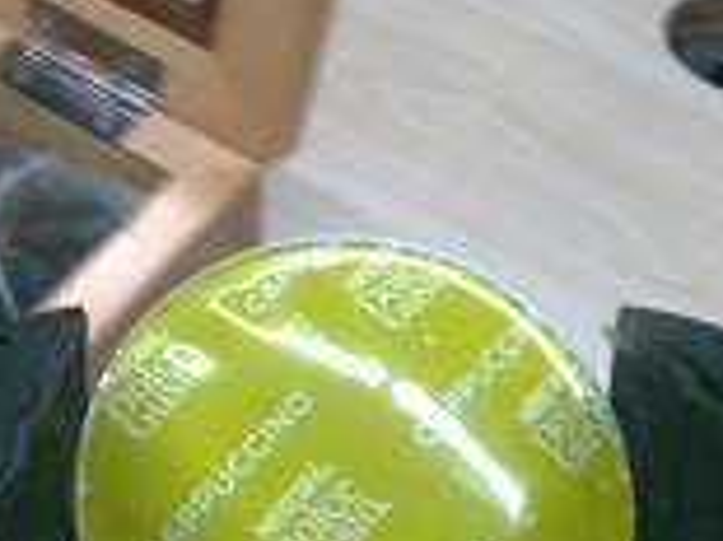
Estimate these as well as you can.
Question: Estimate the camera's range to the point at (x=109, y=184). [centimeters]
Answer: 20.3

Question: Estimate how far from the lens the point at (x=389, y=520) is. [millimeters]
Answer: 82

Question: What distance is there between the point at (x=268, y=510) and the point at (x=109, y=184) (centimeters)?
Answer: 13.4

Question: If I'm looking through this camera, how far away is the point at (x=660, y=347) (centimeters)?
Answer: 9.0

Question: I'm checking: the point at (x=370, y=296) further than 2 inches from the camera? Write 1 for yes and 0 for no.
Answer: 1

